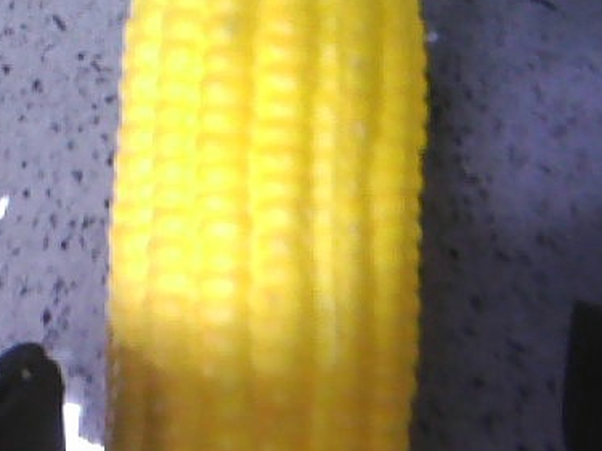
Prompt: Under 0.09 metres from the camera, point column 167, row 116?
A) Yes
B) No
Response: B

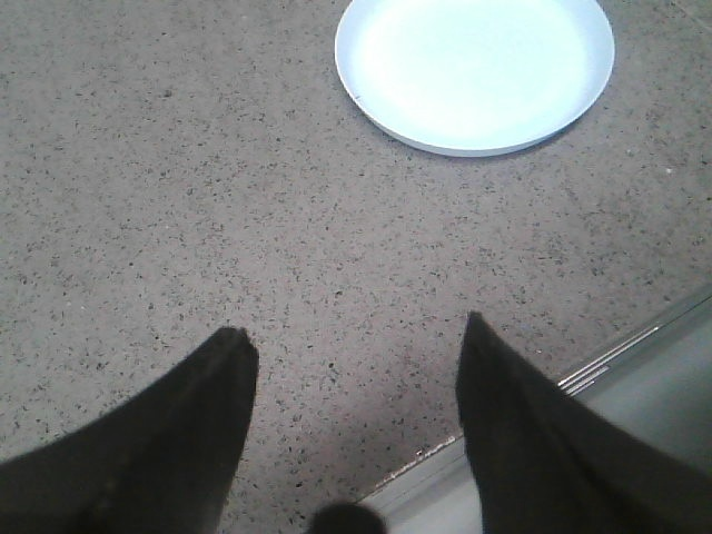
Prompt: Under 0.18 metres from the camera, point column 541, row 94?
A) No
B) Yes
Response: A

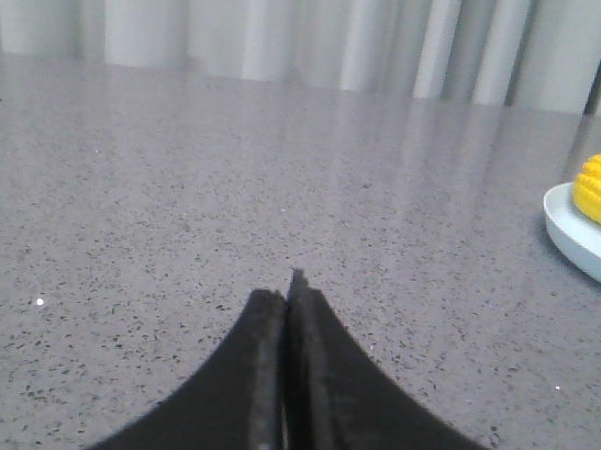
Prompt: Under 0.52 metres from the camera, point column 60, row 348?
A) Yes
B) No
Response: A

